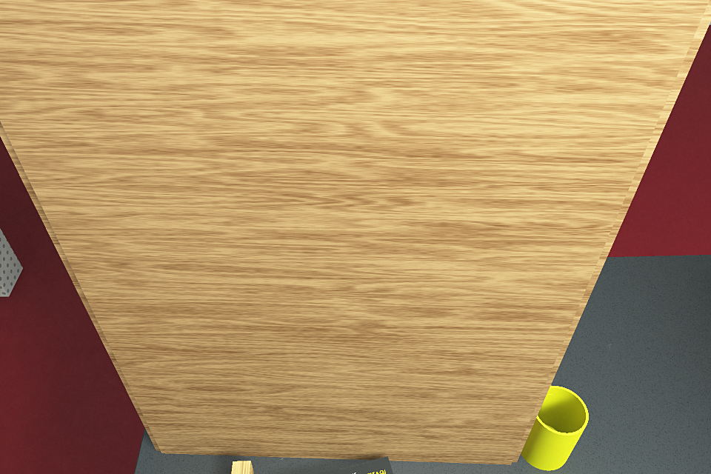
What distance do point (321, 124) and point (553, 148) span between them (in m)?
0.17

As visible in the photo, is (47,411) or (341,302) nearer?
(341,302)

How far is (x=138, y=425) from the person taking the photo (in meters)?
1.49

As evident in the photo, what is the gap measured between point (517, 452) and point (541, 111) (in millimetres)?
527

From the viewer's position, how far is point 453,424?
2.371ft

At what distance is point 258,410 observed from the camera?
71.5 centimetres

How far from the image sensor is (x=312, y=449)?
78.2 centimetres

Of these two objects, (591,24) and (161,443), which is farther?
(161,443)

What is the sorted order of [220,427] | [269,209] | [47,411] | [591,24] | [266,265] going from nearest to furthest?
1. [591,24]
2. [269,209]
3. [266,265]
4. [220,427]
5. [47,411]

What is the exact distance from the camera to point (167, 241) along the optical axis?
20.29 inches

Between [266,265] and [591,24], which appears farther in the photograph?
[266,265]

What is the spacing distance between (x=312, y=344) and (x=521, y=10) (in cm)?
38.7

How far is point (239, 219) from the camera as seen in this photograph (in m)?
0.49

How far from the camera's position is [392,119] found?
421 millimetres

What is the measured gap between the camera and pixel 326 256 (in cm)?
52.2

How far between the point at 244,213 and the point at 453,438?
43.6 centimetres

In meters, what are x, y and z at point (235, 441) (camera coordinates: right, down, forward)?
(-0.157, 0.268, 0.771)

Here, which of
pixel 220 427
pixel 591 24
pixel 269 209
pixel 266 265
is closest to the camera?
pixel 591 24

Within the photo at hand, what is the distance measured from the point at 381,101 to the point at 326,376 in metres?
0.35

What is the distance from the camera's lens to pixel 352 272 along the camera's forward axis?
1.759 feet

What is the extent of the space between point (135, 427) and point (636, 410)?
117.9cm

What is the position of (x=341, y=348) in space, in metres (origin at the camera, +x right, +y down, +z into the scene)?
(-0.015, 0.118, 0.619)

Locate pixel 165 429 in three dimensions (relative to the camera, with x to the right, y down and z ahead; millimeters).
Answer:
(-244, 247, 755)
